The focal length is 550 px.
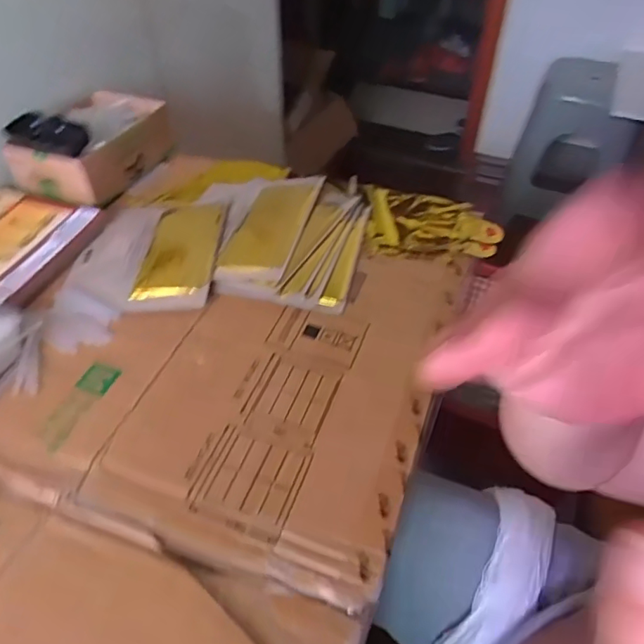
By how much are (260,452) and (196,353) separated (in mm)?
126

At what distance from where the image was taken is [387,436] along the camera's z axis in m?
0.49

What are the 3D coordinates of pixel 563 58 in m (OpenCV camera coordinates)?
(1.039, -1.136, 2.372)

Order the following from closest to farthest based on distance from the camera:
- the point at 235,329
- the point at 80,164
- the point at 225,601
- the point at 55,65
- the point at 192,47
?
the point at 225,601 → the point at 235,329 → the point at 80,164 → the point at 55,65 → the point at 192,47

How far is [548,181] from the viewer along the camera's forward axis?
2.48 metres

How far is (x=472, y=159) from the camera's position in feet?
9.06

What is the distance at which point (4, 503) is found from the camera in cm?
42.8

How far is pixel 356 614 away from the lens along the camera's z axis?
389mm

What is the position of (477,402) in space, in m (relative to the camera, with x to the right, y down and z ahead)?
(0.237, 0.123, 0.842)

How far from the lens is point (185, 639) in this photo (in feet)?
1.20

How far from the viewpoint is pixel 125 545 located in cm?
40.7

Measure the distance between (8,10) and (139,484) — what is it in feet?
3.47

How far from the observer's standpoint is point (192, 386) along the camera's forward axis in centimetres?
51.5

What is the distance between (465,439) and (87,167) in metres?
0.66

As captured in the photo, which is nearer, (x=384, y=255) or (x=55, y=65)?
(x=384, y=255)

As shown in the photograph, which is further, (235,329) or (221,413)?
(235,329)

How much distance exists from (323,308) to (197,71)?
1113mm

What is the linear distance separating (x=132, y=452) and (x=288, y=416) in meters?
0.14

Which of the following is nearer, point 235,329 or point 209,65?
point 235,329

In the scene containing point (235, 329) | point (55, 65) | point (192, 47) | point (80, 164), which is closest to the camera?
point (235, 329)

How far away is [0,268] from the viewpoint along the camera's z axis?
589mm

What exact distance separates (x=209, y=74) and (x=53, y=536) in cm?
134.5

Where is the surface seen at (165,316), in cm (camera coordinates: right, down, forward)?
(-15.9, -0.5, 56.1)
